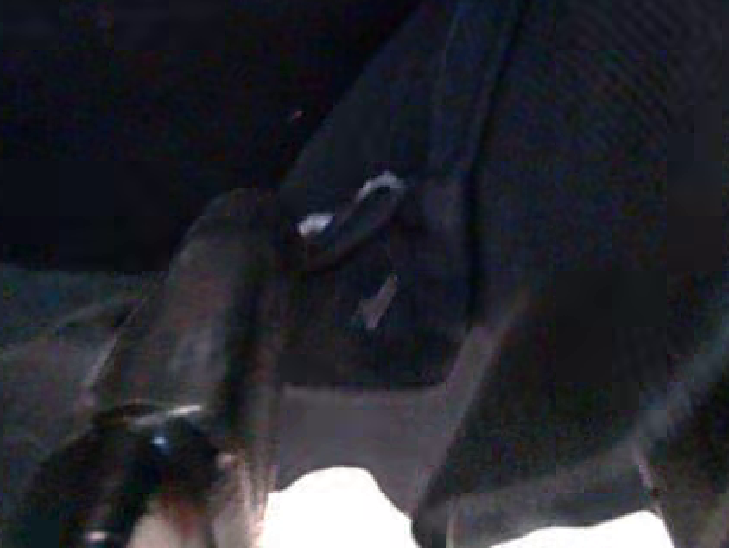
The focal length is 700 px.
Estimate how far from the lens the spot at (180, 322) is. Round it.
Roughly 6 cm
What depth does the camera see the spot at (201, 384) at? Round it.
Roughly 6 cm
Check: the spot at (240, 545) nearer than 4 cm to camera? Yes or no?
No
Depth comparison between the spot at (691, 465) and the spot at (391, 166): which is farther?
The spot at (391, 166)
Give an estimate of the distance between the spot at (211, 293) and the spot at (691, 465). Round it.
Roughly 5 cm
